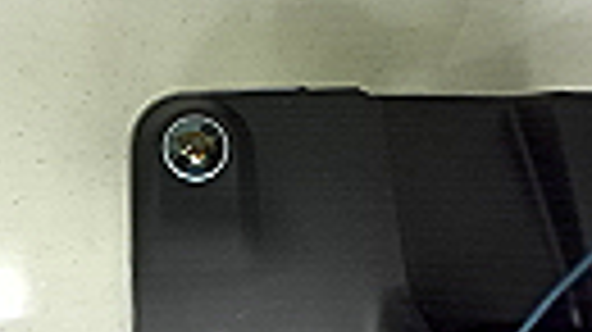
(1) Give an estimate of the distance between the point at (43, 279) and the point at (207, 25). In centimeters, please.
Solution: 44.4 cm.
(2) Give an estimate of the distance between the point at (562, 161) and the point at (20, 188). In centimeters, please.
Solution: 67.2 cm.
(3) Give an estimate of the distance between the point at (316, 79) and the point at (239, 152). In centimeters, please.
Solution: 37.3 cm.
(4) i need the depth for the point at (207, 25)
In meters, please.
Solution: 0.659 m.
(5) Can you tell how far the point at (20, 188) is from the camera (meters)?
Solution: 0.570 m.
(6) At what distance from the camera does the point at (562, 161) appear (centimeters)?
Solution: 42.7 cm.
